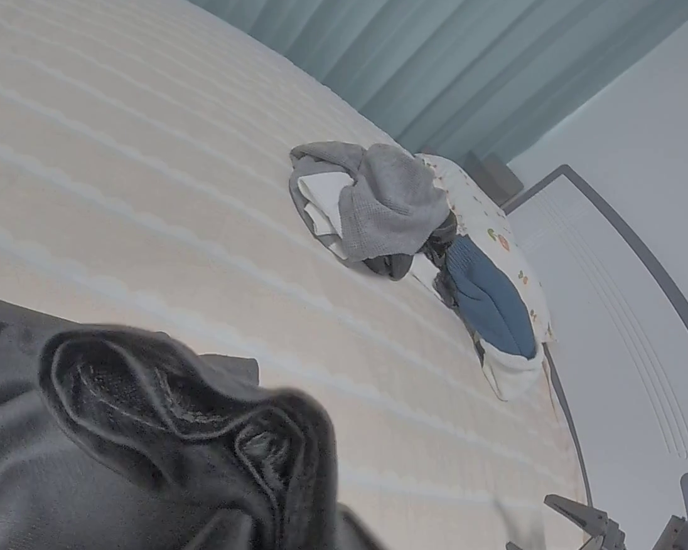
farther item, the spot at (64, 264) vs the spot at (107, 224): the spot at (107, 224)
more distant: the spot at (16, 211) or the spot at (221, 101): the spot at (221, 101)
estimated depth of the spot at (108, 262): 0.188 metres
